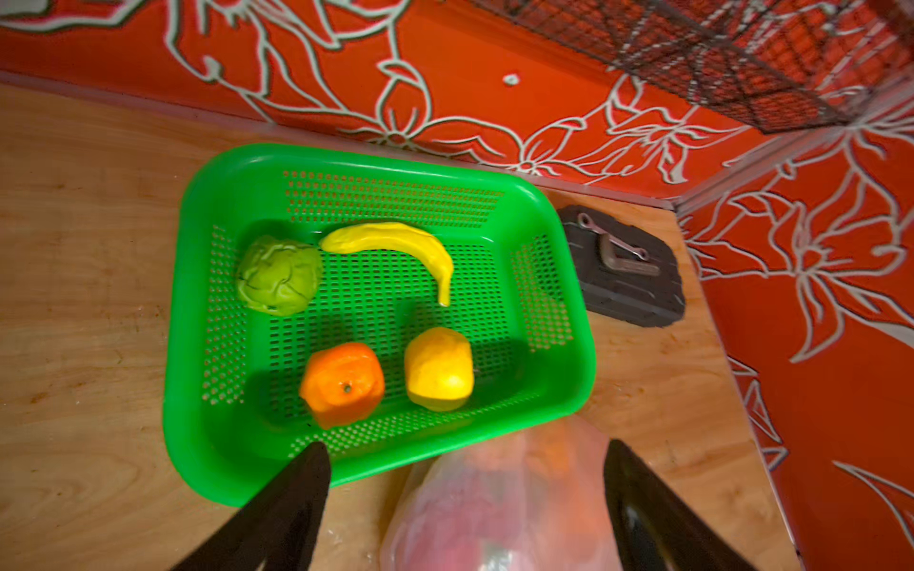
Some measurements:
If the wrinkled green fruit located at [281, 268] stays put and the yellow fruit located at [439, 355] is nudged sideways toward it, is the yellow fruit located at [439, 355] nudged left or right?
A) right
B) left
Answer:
B
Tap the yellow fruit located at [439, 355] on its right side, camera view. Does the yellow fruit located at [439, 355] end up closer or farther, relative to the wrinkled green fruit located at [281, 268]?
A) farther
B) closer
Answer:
B
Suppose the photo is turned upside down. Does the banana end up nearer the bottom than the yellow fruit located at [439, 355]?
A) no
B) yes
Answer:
B
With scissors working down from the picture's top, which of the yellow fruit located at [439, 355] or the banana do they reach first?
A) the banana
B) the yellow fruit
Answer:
A
